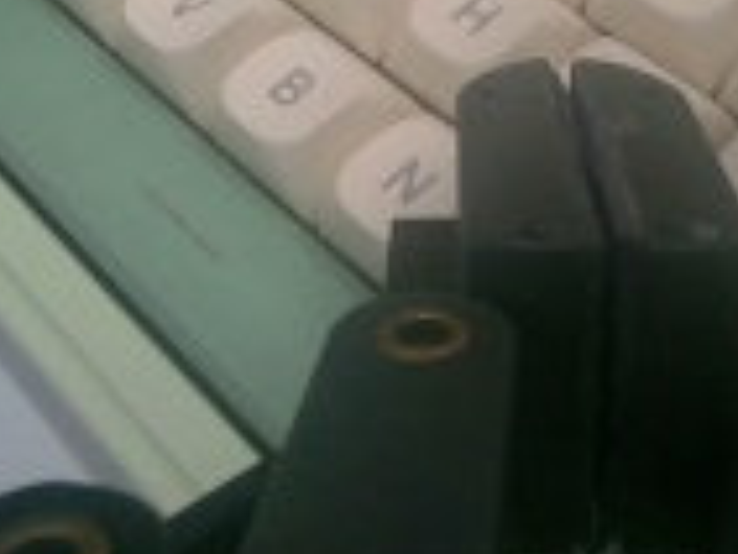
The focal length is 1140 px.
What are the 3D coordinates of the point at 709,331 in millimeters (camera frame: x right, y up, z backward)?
(22, -3, -71)

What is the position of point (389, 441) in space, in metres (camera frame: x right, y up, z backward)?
(0.001, -0.009, -0.062)

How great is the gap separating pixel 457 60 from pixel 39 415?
68mm

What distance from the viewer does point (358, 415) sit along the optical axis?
0.211 ft

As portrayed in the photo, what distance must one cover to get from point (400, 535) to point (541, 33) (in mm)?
74

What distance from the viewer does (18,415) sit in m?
0.145

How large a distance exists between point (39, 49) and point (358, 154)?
0.149ft

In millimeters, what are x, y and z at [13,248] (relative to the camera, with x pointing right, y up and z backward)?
(-39, 4, -131)

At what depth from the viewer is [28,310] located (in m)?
0.128

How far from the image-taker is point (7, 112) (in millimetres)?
134

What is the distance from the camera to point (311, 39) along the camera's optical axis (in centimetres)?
12.5

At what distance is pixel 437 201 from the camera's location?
0.366 ft

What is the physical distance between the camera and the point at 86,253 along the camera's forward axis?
0.130m

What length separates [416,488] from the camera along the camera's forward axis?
2.32 inches

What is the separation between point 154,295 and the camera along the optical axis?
0.118 m

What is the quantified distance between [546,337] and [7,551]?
3.4 centimetres
